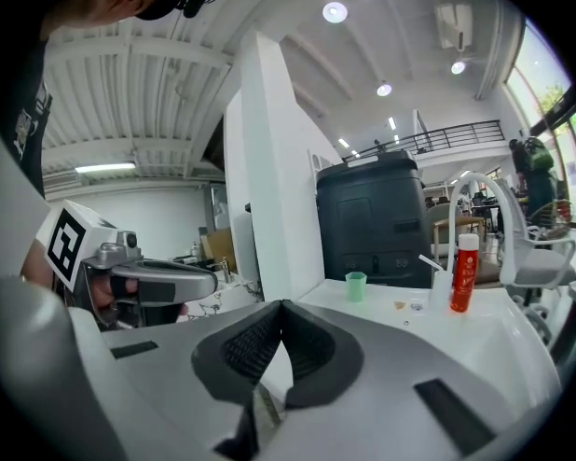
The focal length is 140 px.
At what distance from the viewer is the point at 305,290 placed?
56.1 cm

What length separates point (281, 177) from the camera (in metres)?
0.510

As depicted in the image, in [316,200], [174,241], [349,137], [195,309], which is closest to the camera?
[195,309]

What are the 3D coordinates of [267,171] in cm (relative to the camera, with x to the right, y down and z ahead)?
(-7.8, -23.1, 52.1)

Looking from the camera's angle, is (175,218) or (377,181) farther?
(175,218)

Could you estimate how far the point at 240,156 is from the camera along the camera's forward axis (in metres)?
1.447

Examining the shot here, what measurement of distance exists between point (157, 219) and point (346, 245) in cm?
401.3

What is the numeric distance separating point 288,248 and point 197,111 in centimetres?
235.5

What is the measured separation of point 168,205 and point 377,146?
7046mm

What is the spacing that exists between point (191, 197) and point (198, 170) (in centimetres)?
81.6

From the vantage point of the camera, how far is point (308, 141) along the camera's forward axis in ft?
6.937

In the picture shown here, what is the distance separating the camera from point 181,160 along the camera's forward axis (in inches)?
97.05

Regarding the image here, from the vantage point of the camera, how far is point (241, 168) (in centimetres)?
145.5

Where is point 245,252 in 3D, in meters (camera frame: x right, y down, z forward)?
(-0.434, 0.226, 1.396)

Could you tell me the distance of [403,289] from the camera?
0.390m

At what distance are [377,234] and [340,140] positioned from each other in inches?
239.59

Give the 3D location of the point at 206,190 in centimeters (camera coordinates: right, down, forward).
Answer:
(-139.1, -68.0, 215.2)

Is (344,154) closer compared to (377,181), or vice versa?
(377,181)

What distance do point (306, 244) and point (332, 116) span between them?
5964 mm

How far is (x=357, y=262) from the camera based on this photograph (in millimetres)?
618

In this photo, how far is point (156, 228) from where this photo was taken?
262.9 cm

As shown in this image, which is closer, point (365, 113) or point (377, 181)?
point (377, 181)

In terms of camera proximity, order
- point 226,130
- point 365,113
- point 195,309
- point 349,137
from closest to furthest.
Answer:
1. point 195,309
2. point 226,130
3. point 365,113
4. point 349,137
